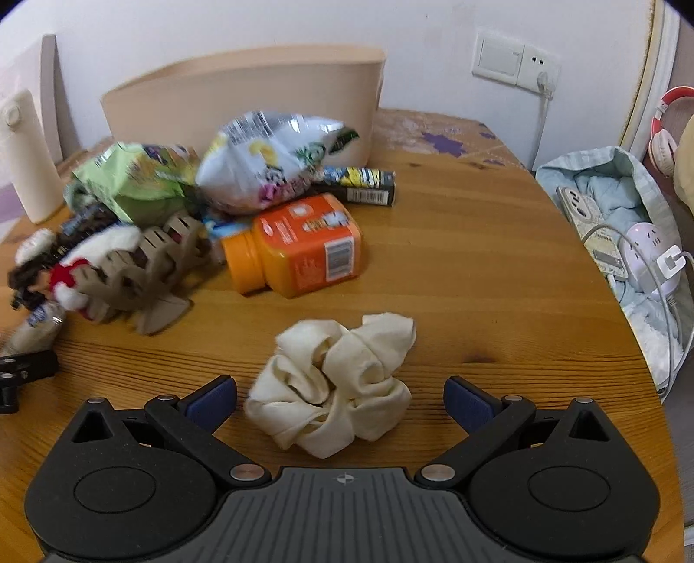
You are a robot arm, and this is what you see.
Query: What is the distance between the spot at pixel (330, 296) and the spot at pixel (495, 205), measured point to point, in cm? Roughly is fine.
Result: 20 cm
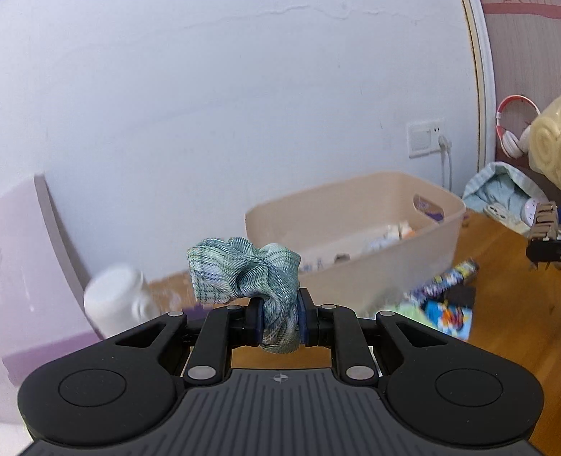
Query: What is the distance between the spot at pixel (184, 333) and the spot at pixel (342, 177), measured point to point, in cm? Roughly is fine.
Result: 53 cm
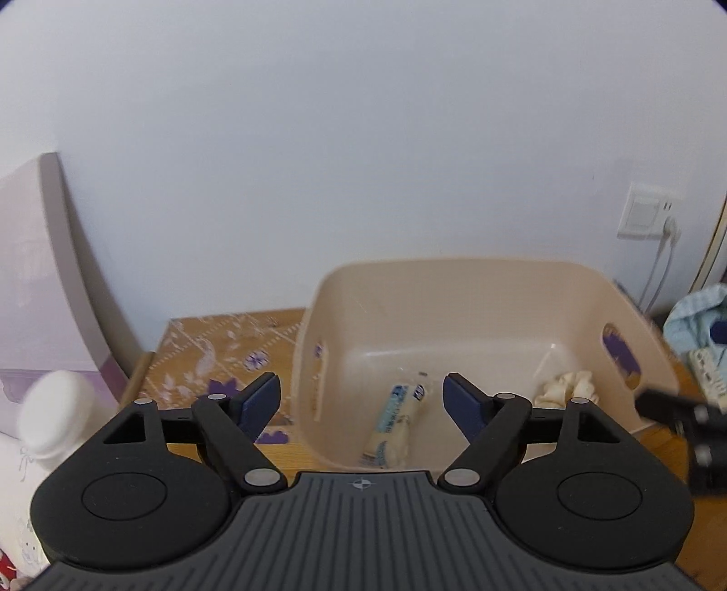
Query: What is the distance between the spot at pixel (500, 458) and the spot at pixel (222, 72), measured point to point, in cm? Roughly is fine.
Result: 36 cm
